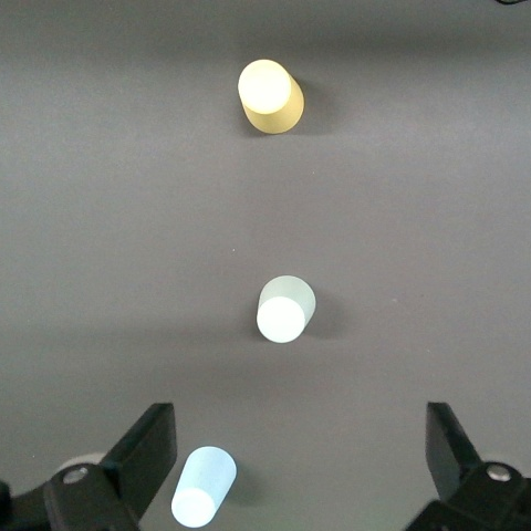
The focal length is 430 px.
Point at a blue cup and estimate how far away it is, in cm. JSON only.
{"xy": [204, 486], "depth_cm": 54.9}
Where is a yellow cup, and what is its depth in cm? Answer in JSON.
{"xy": [270, 97], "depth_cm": 44.0}
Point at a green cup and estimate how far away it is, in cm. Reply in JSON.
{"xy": [283, 309], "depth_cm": 49.9}
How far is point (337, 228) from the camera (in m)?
0.567
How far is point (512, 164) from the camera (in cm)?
55.0
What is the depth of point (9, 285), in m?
0.587
